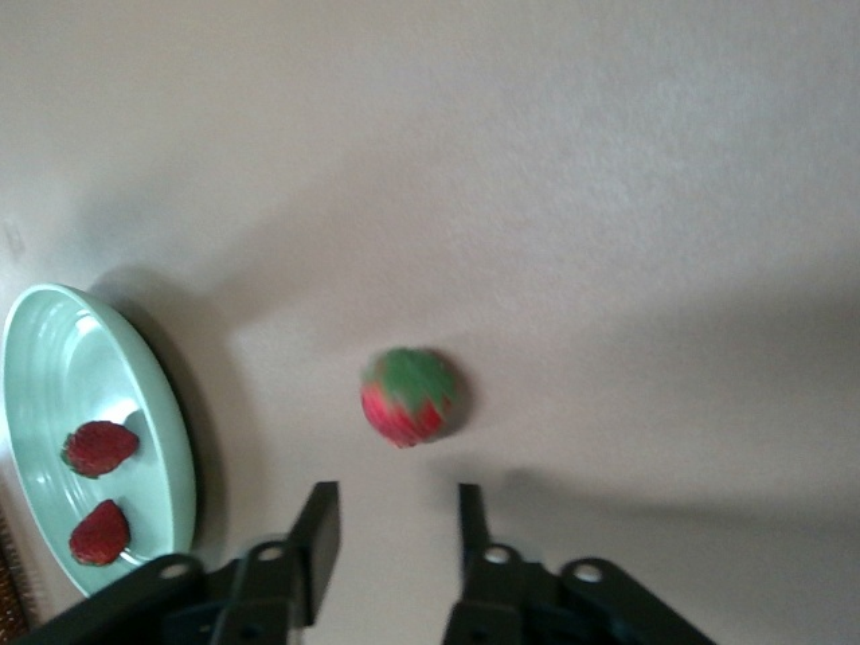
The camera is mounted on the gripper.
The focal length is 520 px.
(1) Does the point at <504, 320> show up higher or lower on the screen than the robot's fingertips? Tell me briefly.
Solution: The point at <504, 320> is higher in the frame.
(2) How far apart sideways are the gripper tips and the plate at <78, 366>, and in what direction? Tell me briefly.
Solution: Estimate: 21.0 centimeters left.
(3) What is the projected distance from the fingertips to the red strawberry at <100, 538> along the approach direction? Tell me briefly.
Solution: I'd say 12.6 centimeters.
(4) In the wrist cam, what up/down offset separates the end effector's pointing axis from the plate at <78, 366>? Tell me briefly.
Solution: 1.5 centimeters up relative to the gripper axis.
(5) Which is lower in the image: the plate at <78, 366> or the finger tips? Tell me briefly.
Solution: In the image, the finger tips appear lower than the plate at <78, 366>.
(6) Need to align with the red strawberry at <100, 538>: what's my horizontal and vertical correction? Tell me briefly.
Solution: It needs 18.0 centimeters left and 7.8 centimeters down.
